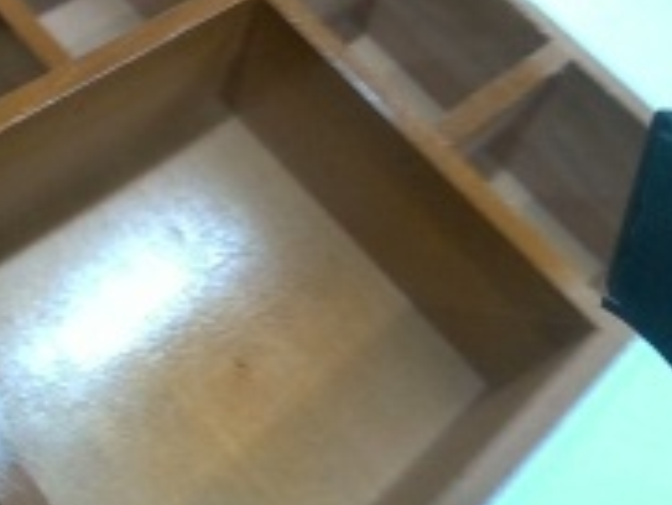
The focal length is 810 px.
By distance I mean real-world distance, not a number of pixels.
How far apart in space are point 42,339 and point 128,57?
0.248 feet

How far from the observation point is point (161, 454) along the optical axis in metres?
0.199

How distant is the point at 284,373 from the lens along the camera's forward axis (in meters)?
0.221

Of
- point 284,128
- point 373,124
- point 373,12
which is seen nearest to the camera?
point 373,124

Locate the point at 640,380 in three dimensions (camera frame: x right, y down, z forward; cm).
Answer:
(8.7, 3.7, 26.5)

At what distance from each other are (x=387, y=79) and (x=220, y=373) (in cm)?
12.2

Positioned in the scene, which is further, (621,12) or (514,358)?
(621,12)

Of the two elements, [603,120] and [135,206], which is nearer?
[135,206]

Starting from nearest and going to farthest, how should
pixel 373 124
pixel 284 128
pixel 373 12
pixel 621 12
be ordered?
pixel 373 124 → pixel 284 128 → pixel 373 12 → pixel 621 12

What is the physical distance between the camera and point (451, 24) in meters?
0.260

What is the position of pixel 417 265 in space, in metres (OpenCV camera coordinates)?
(0.021, 0.003, 0.233)

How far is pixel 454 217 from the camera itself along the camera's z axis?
0.213m

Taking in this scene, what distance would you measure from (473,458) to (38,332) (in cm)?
10.8

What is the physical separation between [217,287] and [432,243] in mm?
59

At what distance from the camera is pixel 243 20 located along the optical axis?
219 mm

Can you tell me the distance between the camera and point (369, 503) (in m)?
0.214

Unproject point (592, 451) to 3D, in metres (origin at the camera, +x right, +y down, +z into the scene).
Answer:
(0.069, 0.055, 0.248)

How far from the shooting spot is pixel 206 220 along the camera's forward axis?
23.2 cm

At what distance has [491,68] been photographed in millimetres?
259

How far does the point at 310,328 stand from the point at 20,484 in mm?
105

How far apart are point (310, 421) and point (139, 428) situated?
45mm

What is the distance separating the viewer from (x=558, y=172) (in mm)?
267

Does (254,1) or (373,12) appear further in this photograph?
(373,12)
